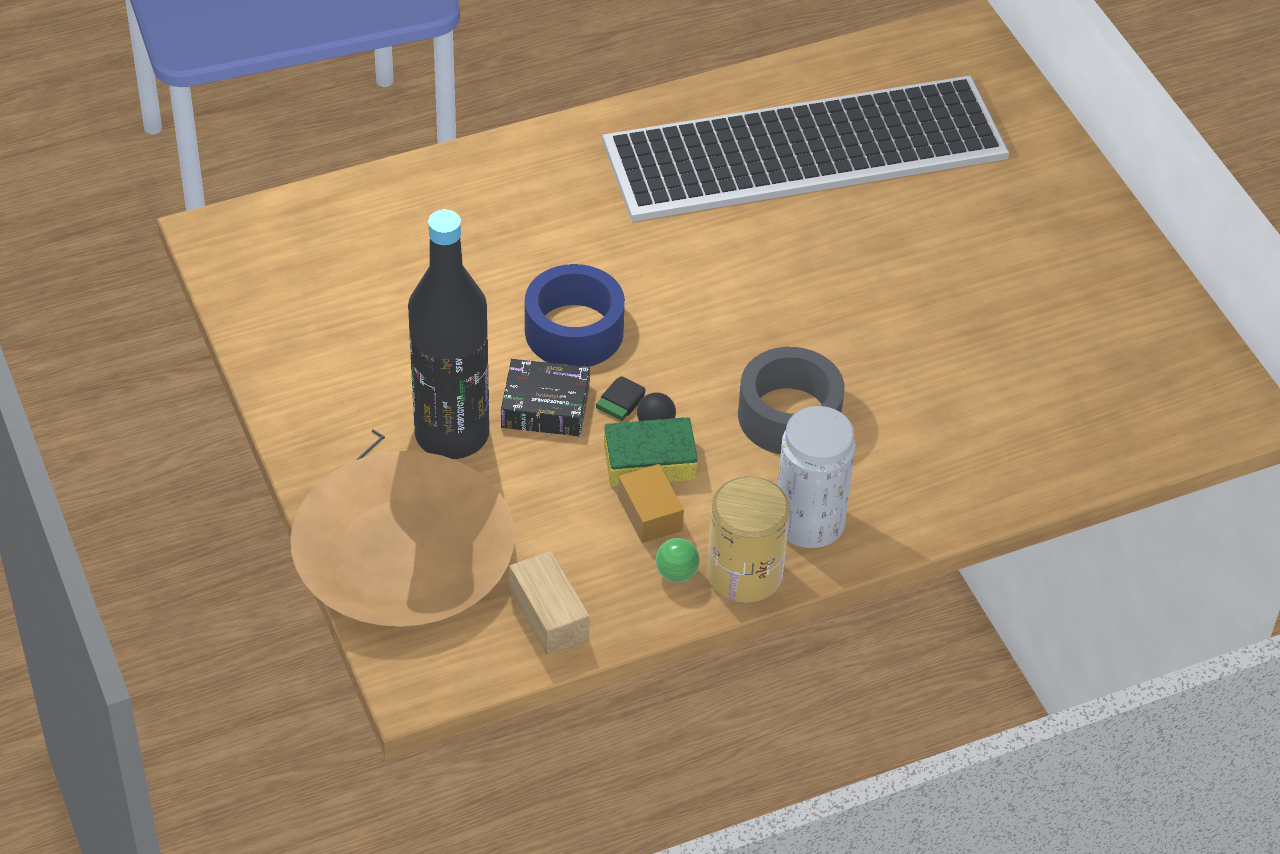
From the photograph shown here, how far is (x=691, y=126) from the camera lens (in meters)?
3.097

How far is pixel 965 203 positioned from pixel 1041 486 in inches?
15.91

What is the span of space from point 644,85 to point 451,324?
1.922m

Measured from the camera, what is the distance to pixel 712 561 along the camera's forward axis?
8.754 ft

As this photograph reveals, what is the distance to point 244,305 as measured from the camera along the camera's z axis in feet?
9.593

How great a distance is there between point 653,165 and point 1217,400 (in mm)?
664

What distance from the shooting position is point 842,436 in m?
2.640

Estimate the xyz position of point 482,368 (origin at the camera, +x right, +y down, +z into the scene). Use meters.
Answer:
(-0.154, -0.057, 2.720)

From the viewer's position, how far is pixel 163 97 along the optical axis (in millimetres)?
4457

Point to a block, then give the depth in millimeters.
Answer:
(650, 503), 2721 millimeters

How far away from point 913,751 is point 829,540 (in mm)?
1019

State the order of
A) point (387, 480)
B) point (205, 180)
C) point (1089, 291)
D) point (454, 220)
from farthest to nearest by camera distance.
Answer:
point (205, 180) → point (1089, 291) → point (387, 480) → point (454, 220)

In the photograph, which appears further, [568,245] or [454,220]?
[568,245]

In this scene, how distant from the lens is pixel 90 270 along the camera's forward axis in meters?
4.204

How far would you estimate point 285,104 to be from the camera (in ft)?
14.613

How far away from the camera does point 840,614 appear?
12.534ft

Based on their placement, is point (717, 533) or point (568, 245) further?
point (568, 245)

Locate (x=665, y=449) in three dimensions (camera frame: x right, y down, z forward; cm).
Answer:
(2.5, 2.2, 276.7)
